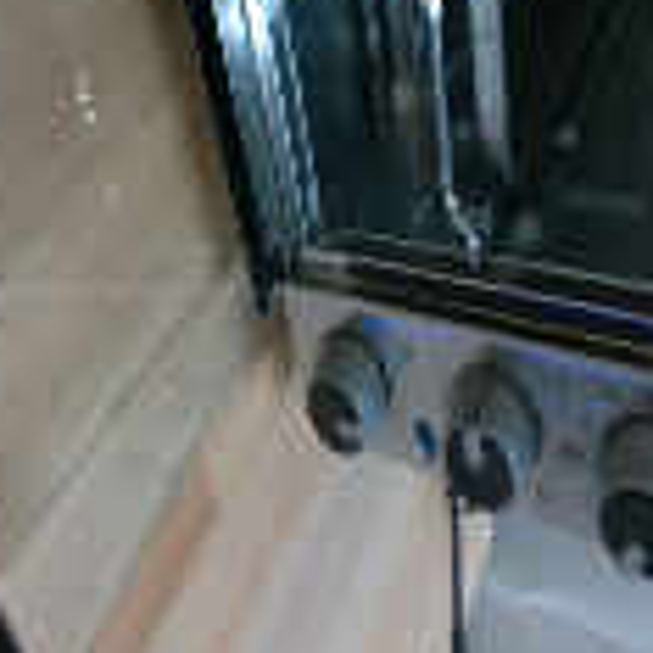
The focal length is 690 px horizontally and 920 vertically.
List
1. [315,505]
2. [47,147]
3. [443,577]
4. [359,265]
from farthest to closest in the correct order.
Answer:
1. [443,577]
2. [315,505]
3. [359,265]
4. [47,147]

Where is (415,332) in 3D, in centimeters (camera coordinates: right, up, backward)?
(3.6, -0.2, -28.2)

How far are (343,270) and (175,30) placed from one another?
0.325ft

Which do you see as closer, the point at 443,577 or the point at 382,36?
the point at 382,36

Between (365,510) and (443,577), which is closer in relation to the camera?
(365,510)

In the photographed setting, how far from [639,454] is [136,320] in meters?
0.185

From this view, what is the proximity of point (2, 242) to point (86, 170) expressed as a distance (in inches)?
1.36

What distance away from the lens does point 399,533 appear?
50.9 centimetres

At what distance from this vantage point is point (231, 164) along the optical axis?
272 mm

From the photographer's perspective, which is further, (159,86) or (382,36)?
(382,36)

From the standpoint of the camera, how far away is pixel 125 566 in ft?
0.895

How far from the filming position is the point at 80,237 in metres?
0.234

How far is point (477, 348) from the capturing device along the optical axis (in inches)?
10.66

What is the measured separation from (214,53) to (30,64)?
0.222 ft

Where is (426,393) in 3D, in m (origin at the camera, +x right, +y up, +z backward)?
(0.043, -0.021, -0.293)

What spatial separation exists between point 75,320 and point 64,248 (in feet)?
0.066

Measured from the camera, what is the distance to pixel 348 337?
29.5 cm

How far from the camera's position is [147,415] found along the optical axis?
0.273 metres

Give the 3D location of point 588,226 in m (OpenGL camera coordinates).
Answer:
(0.106, 0.030, -0.282)

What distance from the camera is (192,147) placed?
0.272 m

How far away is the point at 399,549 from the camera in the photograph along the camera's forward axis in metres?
0.514

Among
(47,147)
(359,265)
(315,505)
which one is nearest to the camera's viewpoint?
(47,147)

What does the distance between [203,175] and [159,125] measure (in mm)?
29
